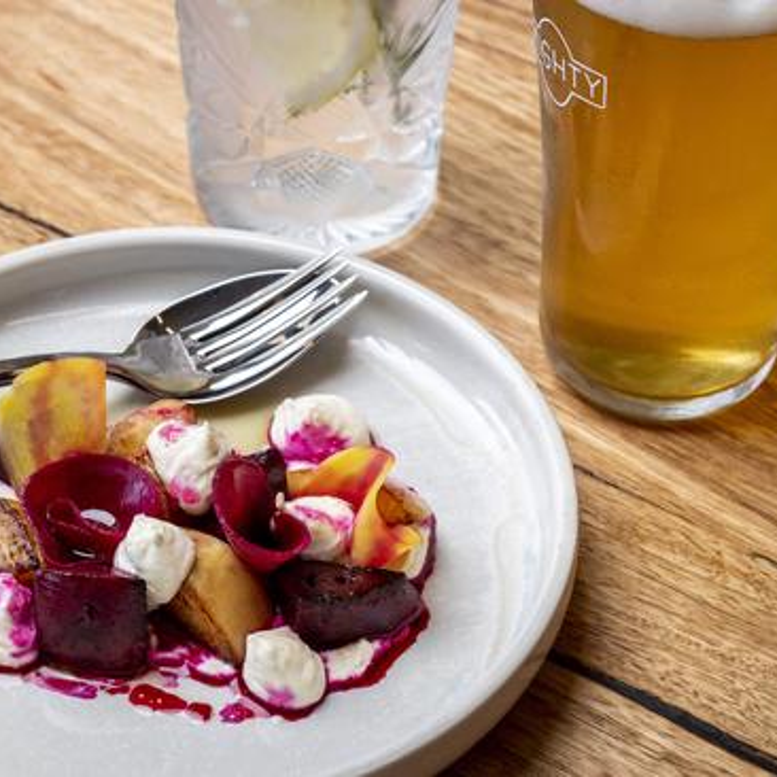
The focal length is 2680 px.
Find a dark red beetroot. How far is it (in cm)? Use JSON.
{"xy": [342, 601], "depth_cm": 71.4}
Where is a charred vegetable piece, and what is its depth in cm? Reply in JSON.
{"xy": [92, 620], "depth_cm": 70.8}
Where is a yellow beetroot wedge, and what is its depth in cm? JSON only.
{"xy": [52, 415], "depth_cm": 76.5}
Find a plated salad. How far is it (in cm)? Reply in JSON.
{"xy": [177, 550], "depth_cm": 71.6}
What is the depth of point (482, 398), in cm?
80.1
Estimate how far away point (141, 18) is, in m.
1.003
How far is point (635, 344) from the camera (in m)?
0.802
